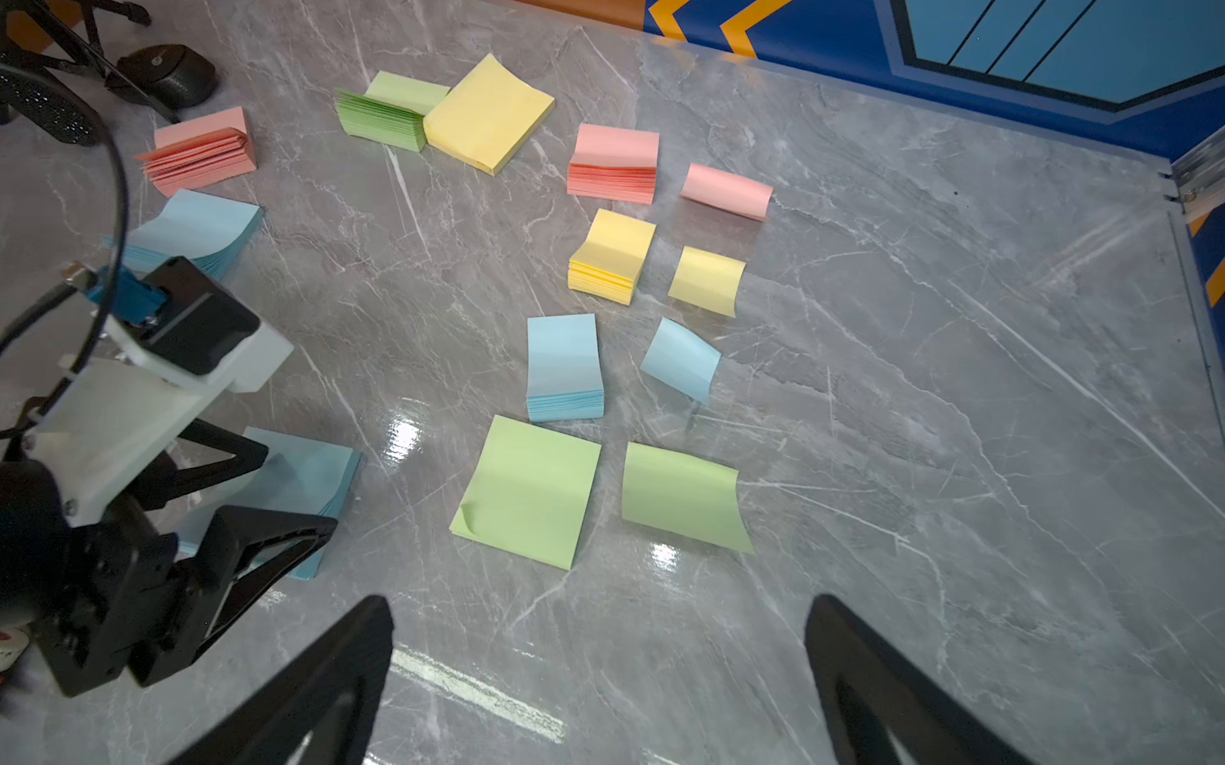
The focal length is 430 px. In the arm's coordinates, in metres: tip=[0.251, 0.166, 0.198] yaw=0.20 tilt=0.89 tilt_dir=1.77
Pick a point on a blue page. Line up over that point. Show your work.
Blue page: at (683, 362)
Spot straight below the gripper: (600, 595)
Gap right in the picture ≈ 0.061 m
Gap up in the picture ≈ 0.148 m
Picture right, in the arm's axes = (cos(yaw), sin(yaw)) = (cos(0.20), sin(0.20)) = (0.980, 0.199)
Picture up, in the arm's axes = (-sin(yaw), cos(yaw)) = (-0.199, 0.980)
Move = gap right × picture right + gap up × picture up = 0.061 × (0.980, 0.199) + 0.148 × (-0.199, 0.980) = (0.030, 0.157) m
Goal = tip + move = (0.251, 0.166) + (0.030, 0.157) = (0.281, 0.323) m
Distance to move = √(0.030² + 0.157²) = 0.160 m
Lined up before moving (within 0.02 m)? 0.160 ≥ 0.02, so no
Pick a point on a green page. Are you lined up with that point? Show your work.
Green page: at (678, 492)
Spot straight below the gripper: (600, 595)
Gap right in the picture ≈ 0.053 m
Gap up in the picture ≈ 0.060 m
Picture right, in the arm's axes = (cos(yaw), sin(yaw)) = (cos(0.20), sin(0.20)) = (0.980, 0.199)
Picture up, in the arm's axes = (-sin(yaw), cos(yaw)) = (-0.199, 0.980)
Move = gap right × picture right + gap up × picture up = 0.053 × (0.980, 0.199) + 0.060 × (-0.199, 0.980) = (0.040, 0.069) m
Goal = tip + move = (0.251, 0.166) + (0.040, 0.069) = (0.291, 0.235) m
Distance to move = √(0.040² + 0.069²) = 0.080 m
Lined up (within 0.02 m)? 0.080 ≥ 0.02, so no
